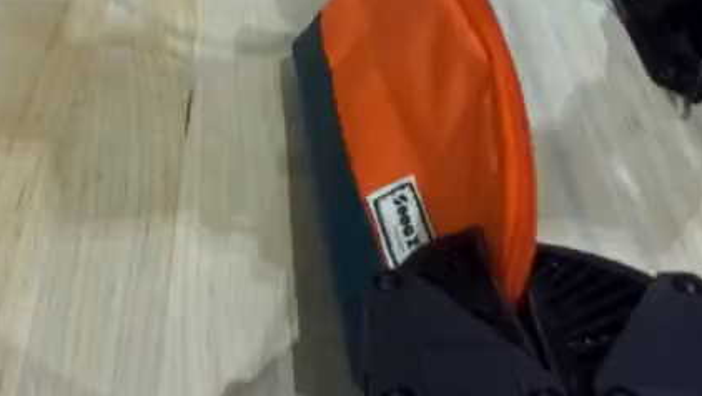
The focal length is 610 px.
Q: what depth is the surface at (619, 112) at
Answer in a sentence.
A: The camera is separated from the surface at (619, 112) by 17.0 inches.
Q: what depth is the orange fabric seen at (431, 107) at
Answer in a sentence.
A: The camera is separated from the orange fabric seen at (431, 107) by 8.3 inches.
Q: what depth is the surface at (80, 29) at
Answer in a sentence.
A: The camera is separated from the surface at (80, 29) by 11.3 inches.
Q: what depth is the surface at (666, 210) at
Answer in a sentence.
A: The camera is separated from the surface at (666, 210) by 15.5 inches.
